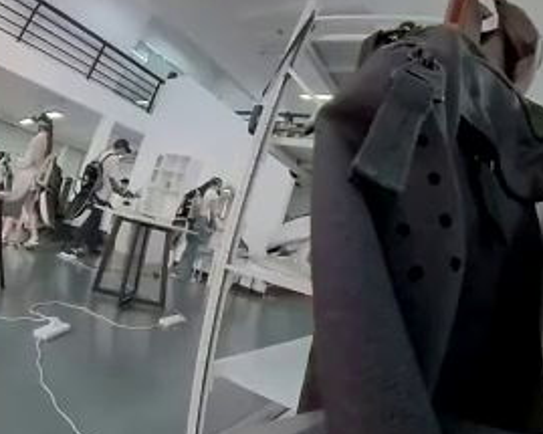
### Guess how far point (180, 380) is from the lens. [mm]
Approx. 1592 millimetres.

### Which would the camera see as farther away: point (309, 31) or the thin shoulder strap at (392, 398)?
Point (309, 31).

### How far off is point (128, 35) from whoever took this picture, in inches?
Approx. 259.8 inches.

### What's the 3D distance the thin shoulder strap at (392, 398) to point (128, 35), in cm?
Approx. 844.1 centimetres.

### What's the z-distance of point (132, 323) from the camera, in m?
Approx. 2.272 metres.

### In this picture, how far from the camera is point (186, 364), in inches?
Approx. 71.9 inches.

